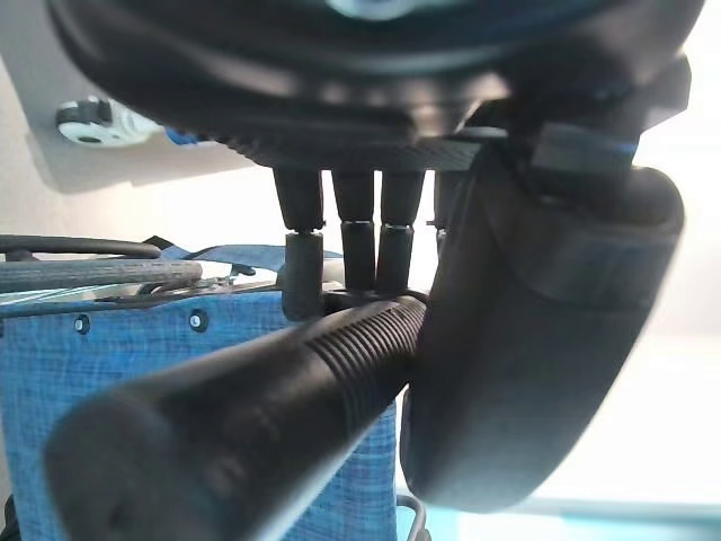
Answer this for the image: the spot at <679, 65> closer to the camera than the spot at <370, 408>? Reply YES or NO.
YES
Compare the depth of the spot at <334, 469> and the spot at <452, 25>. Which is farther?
the spot at <334, 469>
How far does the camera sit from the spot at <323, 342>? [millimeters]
84 mm
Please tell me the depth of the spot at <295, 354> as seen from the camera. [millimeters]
76 mm
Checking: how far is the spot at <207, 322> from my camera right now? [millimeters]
179 mm
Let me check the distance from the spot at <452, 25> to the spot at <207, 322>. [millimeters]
173 mm
